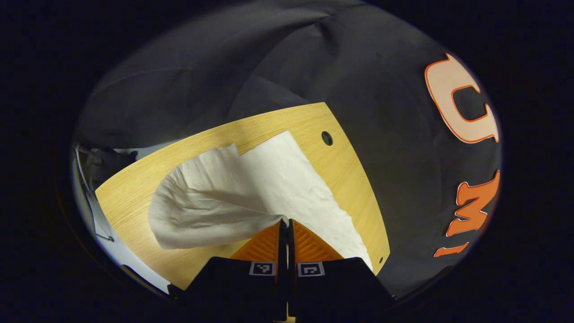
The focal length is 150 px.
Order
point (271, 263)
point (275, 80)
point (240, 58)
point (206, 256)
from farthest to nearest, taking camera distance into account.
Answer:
1. point (275, 80)
2. point (240, 58)
3. point (206, 256)
4. point (271, 263)

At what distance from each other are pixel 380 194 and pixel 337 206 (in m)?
0.339

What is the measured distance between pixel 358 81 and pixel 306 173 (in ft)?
1.330

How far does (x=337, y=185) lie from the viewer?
1.478 ft

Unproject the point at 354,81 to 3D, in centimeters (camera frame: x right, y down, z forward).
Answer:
(23.6, -33.1, 38.6)

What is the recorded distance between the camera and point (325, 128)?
52.0 cm

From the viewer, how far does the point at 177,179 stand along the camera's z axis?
19.6 centimetres

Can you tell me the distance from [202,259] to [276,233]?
0.205 m

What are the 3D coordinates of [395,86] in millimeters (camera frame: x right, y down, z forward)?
(347, -281, 294)

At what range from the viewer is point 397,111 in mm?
339

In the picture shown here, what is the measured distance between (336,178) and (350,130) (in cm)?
24.4

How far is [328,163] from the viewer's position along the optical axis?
456 millimetres

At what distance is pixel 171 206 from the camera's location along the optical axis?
0.556 feet

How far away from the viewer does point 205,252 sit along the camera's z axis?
7.15 inches

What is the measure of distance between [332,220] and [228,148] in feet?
1.153

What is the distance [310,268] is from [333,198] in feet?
1.216

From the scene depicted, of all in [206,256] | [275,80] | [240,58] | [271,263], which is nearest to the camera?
[271,263]

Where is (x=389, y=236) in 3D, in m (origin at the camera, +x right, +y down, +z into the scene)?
(0.653, 0.522, 0.627)

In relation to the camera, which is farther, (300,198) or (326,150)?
(326,150)

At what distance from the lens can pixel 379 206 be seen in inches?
23.78

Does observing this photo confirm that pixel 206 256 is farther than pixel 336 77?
No

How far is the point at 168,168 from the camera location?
19.9cm

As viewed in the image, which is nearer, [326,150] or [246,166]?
[246,166]
